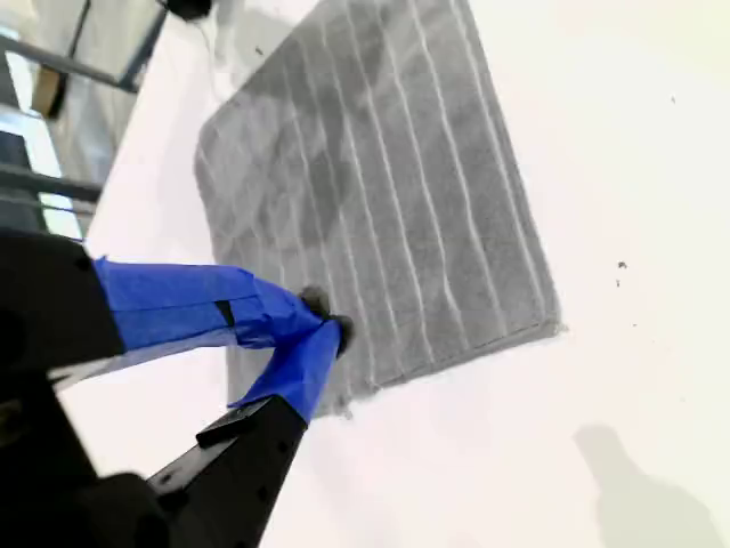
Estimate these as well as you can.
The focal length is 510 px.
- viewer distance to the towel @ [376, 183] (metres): 0.355
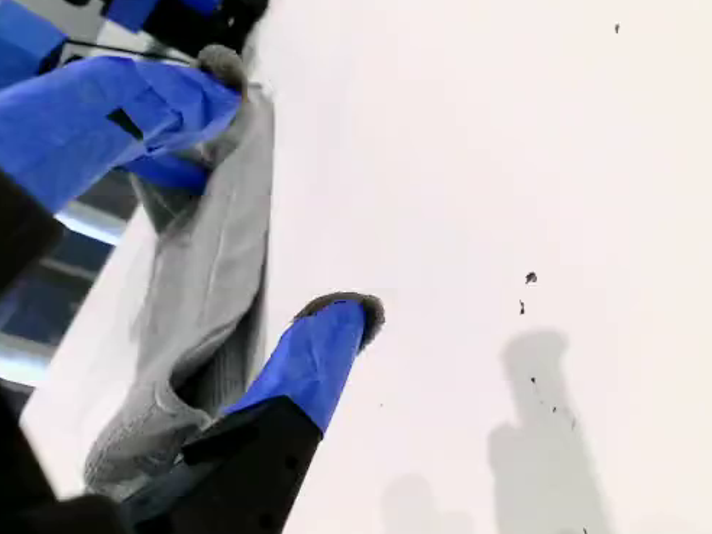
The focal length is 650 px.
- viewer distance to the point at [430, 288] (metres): 0.216
